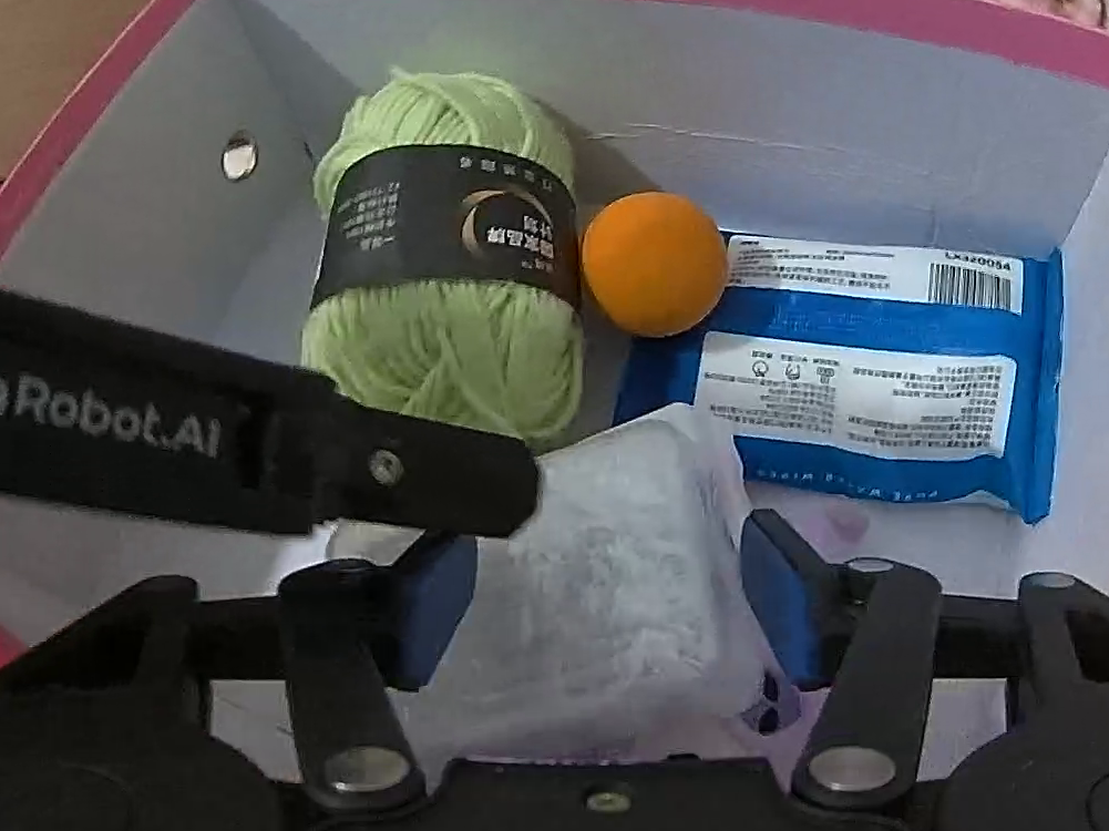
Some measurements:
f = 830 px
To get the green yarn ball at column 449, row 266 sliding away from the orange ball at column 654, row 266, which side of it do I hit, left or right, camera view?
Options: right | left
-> right
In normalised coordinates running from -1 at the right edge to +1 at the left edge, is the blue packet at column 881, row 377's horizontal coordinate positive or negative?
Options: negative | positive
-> negative
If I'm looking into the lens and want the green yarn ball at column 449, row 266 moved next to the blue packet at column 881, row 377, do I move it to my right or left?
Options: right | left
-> left
